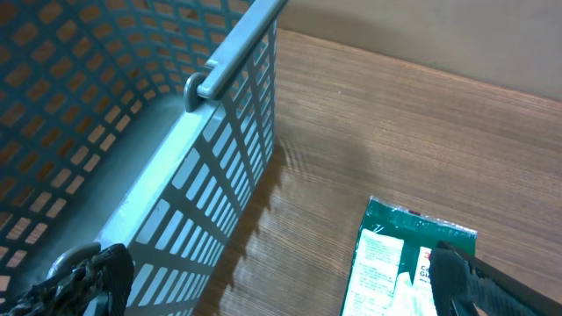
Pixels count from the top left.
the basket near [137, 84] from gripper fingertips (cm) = 44
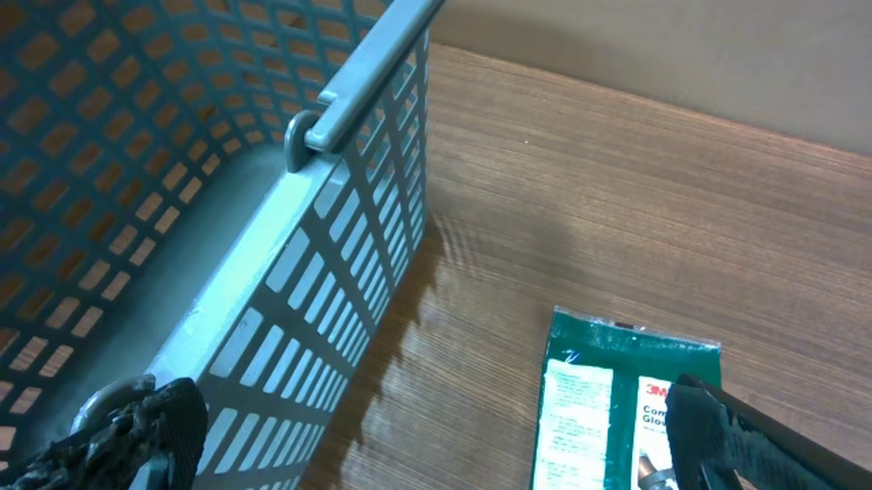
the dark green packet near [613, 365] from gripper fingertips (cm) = 31
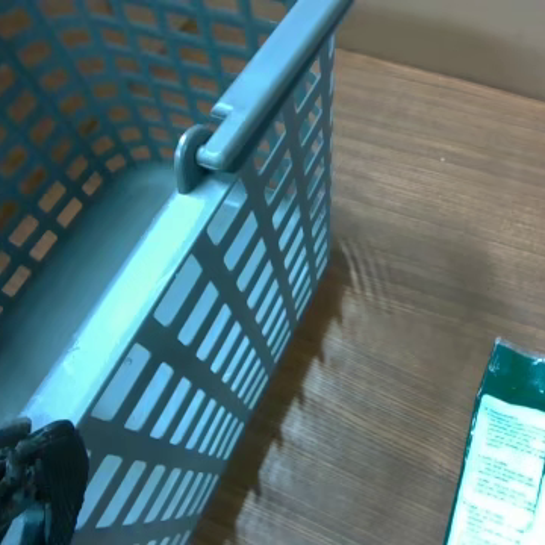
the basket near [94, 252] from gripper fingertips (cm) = 41
